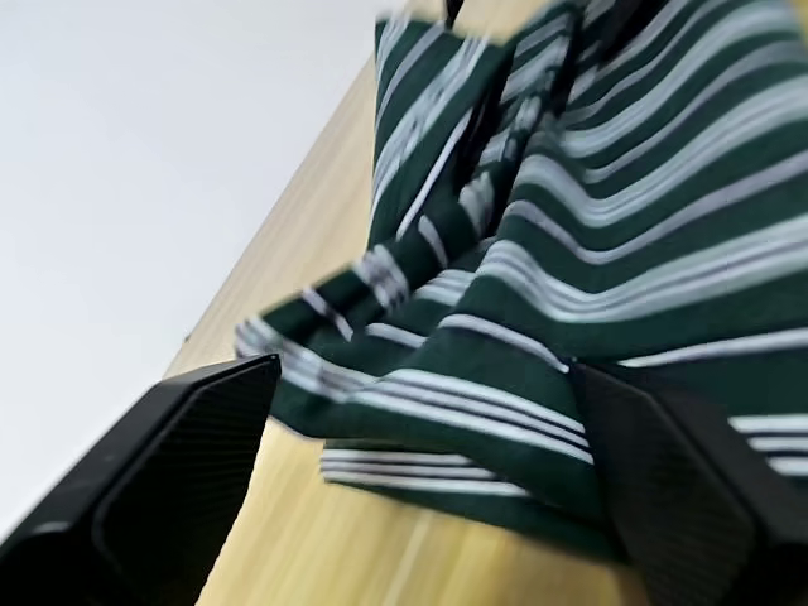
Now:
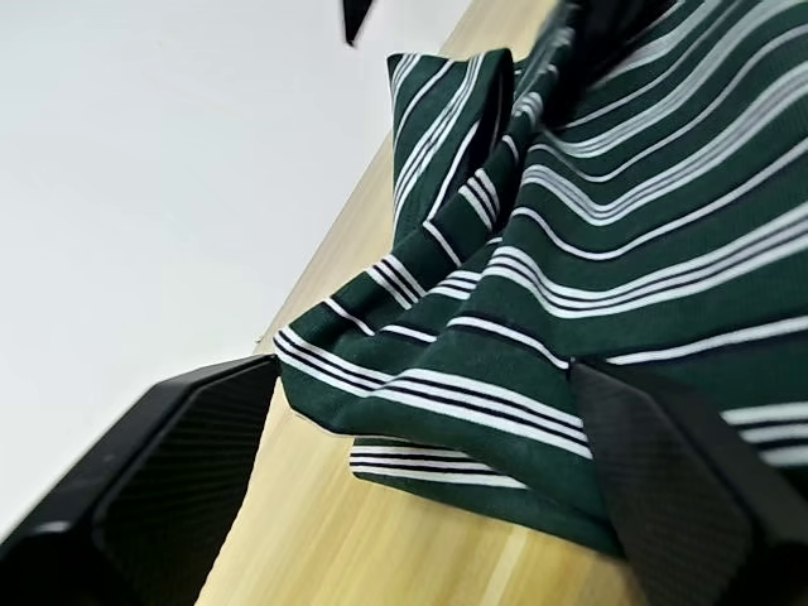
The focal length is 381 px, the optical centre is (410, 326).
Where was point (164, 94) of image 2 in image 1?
[104, 87]
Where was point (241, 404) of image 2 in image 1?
on the gripper
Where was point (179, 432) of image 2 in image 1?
on the gripper
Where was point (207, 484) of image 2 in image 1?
on the gripper
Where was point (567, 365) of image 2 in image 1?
on the gripper
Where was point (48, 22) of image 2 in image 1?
out of view
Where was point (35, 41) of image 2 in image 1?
out of view
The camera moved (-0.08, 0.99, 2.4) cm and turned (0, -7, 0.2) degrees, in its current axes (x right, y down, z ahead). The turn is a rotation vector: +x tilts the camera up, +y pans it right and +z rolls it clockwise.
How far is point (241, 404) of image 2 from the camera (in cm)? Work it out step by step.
In image 1: it moves with the camera, so can't triangulate
Depth by eye ≈ 8.1 cm
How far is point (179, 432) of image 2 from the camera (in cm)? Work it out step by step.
In image 1: it moves with the camera, so can't triangulate
Depth by eye ≈ 6.1 cm
